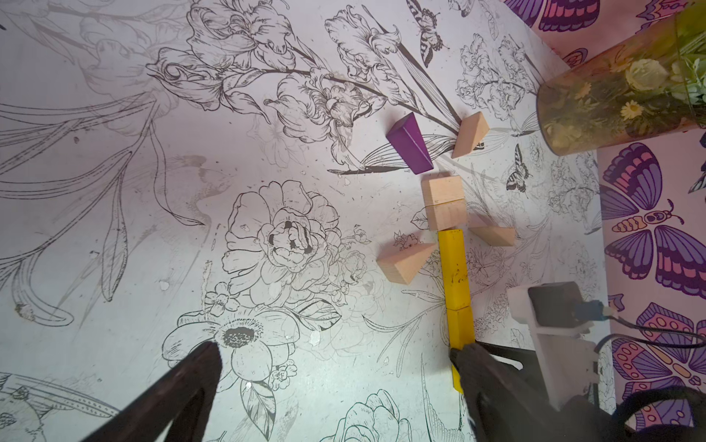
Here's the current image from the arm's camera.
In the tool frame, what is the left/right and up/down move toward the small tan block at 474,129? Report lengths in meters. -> In the gripper's frame, pointing the fingers straight at the small tan block at 474,129 calls for a shift of 0.179 meters to the right and 0.036 meters up.
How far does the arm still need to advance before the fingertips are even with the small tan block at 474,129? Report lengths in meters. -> Still 0.283 meters.
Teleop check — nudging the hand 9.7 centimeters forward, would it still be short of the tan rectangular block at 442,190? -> Yes
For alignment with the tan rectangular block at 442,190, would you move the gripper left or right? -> My answer: right.
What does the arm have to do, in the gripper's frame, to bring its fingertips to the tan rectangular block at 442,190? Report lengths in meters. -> You'd move 0.125 meters to the right, 0.024 meters down and 0.224 meters forward.
